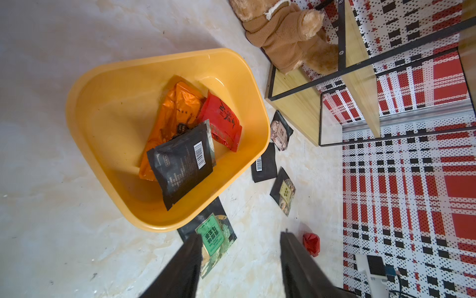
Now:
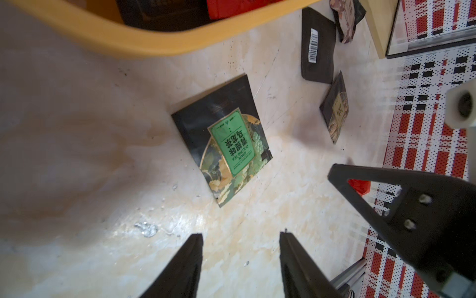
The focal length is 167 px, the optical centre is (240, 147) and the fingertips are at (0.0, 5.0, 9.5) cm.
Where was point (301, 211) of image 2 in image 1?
[265, 274]
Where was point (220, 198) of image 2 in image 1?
[202, 272]
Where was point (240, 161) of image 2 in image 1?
[214, 245]
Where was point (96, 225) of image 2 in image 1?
out of view
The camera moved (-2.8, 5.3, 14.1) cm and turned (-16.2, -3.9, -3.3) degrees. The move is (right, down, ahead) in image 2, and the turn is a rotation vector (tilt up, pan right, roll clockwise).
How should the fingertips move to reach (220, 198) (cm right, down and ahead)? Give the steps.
Same point in image 1: (202, 272)
Lens distortion: small
Without the rotation = (202, 272) rotated by (16.2, 3.9, 3.3) degrees = (214, 207)
Parallax in y = 207 - 198 = 9 px, too small to triangulate
Depth ≈ 15.7 cm
Right of the camera ≈ -1.9 cm
Down from the camera ≈ 4.5 cm
From the fingertips = (right, down, depth) - fingertips = (-1.9, 4.5, 15.7) - (0.0, 5.0, 9.5) = (-1.9, -0.5, 6.2) cm
Would the fingertips close on that exact spot? no
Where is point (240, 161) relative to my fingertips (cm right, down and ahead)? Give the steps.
Same point in image 1: (214, 245)
Lens distortion: small, but non-square pixels can throw off triangulation
Depth ≈ 16.2 cm
Right of the camera = (x - centre x) · depth / focal length = (240 - 240) · 16.2 / 167 = 0.0 cm
Down from the camera = (y - centre y) · depth / focal length = (161 - 147) · 16.2 / 167 = 1.4 cm
From the fingertips = (right, down, depth) - fingertips = (0.0, 1.4, 16.2) - (0.0, 5.0, 9.5) = (0.0, -3.6, 6.7) cm
Would the fingertips close on that exact spot? no
